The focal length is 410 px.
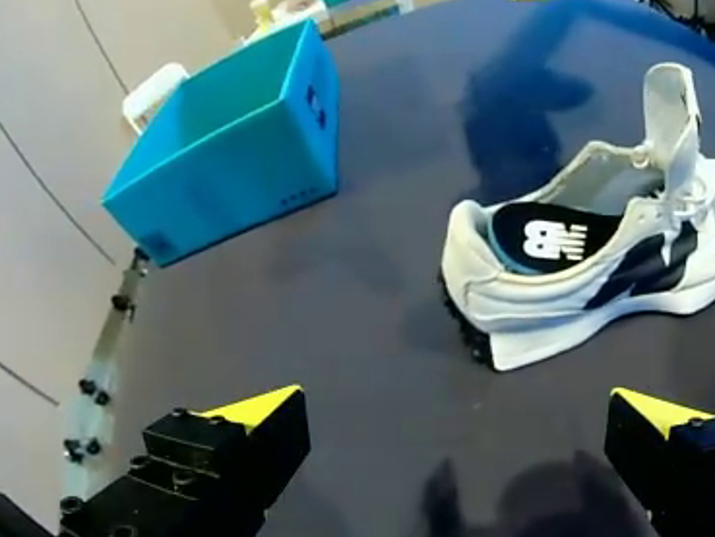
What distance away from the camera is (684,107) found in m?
0.164

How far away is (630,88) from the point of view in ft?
1.329

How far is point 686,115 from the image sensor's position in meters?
0.167

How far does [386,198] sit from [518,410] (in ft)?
0.897

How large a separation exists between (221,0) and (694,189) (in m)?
2.766

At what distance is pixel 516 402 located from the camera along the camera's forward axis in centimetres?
26.2

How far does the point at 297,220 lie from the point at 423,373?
26.3 centimetres

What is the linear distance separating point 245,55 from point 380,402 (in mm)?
669

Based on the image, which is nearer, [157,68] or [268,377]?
[268,377]

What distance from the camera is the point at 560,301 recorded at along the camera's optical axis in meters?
0.225

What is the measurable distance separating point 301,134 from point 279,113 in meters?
0.036

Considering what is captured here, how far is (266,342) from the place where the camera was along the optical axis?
39.6 cm

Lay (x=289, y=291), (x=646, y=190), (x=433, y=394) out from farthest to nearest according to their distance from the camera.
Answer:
(x=289, y=291) → (x=433, y=394) → (x=646, y=190)

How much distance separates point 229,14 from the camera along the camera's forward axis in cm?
219.6

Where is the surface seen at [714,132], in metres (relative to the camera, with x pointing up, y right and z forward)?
(0.151, 0.388, 0.309)

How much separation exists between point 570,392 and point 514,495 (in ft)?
0.271

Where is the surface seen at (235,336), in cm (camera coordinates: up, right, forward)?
(-7.1, -13.2, 41.9)

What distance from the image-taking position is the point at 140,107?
199.8 cm

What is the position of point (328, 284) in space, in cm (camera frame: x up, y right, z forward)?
(-1.5, -2.9, 40.7)

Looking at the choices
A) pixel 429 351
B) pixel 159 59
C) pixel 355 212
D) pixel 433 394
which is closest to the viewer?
pixel 433 394

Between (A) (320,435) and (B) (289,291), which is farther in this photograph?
(B) (289,291)

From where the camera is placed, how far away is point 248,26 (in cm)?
225.2
